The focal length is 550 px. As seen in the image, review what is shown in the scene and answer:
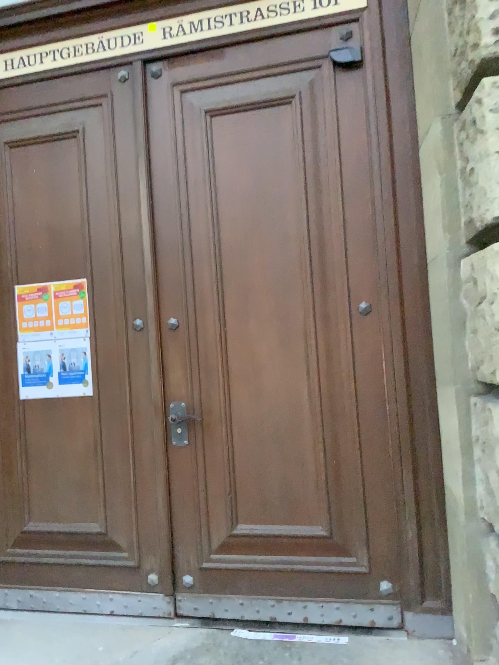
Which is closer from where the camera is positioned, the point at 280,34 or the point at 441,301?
the point at 441,301

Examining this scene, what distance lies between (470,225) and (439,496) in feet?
3.99

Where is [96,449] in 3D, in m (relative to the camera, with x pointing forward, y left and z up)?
(2.84, 0.78, -0.64)

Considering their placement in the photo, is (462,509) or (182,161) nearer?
(462,509)

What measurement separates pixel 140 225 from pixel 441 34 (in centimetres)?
157

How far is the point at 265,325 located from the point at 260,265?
290mm

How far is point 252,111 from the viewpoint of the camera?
2.68 m

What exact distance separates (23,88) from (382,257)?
2109 millimetres

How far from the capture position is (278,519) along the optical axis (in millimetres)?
2623

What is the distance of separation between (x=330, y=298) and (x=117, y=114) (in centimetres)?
145

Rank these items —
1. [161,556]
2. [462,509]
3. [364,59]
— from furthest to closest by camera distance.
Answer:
1. [161,556]
2. [364,59]
3. [462,509]

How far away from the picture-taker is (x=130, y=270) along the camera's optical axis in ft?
9.20

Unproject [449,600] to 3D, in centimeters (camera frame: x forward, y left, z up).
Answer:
(236, -86, -118)

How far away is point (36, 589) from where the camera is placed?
2.88 meters

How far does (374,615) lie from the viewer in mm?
2477

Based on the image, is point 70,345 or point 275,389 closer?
point 275,389

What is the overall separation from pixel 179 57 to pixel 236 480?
6.96ft

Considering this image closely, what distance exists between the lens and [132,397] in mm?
2797

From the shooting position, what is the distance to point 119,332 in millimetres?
2814

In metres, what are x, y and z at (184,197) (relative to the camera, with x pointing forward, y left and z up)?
(2.76, 0.32, 0.64)

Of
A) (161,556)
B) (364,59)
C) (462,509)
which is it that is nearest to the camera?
(462,509)

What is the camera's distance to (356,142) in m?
2.56

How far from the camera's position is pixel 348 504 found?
100 inches
